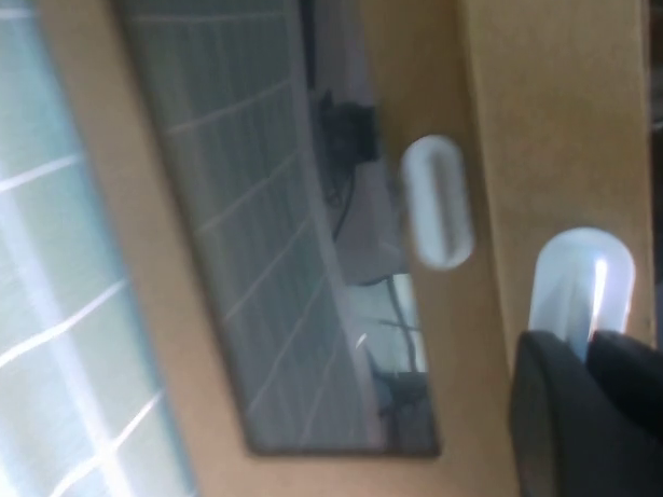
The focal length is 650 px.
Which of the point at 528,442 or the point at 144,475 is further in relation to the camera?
the point at 144,475

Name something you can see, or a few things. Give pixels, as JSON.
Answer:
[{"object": "small white knob", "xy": [583, 272]}]

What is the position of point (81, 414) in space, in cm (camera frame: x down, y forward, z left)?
(5.5, 21.7, 8.3)

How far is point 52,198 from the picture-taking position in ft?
0.688

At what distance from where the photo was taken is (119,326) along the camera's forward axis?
9.20 inches

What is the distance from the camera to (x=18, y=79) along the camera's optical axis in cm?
20.2

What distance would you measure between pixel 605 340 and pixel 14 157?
17.2 centimetres

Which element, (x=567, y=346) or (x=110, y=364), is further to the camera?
(x=110, y=364)

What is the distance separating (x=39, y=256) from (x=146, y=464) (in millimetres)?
90

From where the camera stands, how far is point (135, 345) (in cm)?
24.1

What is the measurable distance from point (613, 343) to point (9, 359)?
6.54 inches

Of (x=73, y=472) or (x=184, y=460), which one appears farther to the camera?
(x=184, y=460)

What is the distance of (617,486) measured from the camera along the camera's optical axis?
0.207ft

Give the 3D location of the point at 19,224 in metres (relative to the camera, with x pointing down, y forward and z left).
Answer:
(-0.007, 0.198, 0.095)

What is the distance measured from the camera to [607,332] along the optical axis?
0.373ft

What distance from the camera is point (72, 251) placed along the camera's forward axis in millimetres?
216

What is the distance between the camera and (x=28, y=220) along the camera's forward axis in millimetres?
201

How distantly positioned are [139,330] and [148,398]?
0.026 meters
